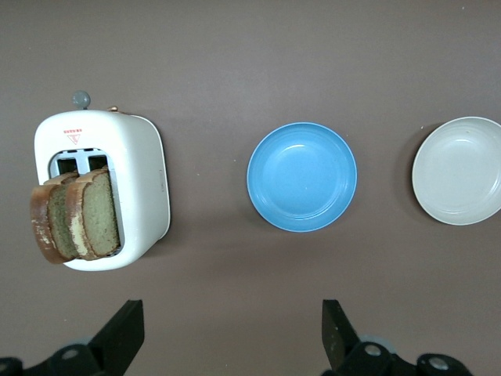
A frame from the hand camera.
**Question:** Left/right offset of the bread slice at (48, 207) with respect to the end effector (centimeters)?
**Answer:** 22.4 centimeters left.

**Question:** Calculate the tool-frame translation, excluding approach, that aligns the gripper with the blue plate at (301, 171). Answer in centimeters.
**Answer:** 10.0 centimeters right, then 6.3 centimeters up.

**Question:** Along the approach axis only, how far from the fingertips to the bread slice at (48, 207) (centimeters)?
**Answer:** 18.2 centimeters.

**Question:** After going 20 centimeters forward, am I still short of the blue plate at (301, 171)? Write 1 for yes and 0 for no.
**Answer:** 1

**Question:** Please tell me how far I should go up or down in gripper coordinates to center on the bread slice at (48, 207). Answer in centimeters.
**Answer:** 2.8 centimeters up.

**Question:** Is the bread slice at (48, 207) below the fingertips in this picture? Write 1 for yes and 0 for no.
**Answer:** 0.

